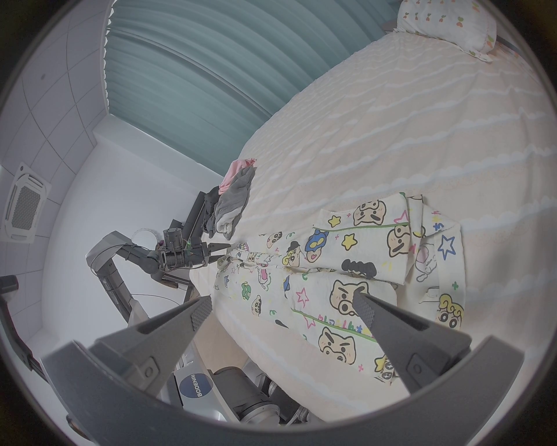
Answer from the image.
Q: Where along the depth axis is the point at (310, 104), counting from the camera?
A: It's roughly 60.8 cm from the lens.
Q: Q: distance between the point at (307, 198) and the point at (270, 101)?
A: Looks like 148.3 cm.
Q: How much greater is the camera distance to the point at (157, 278) than to the point at (307, 198)?
A: Around 155.8 cm deeper.
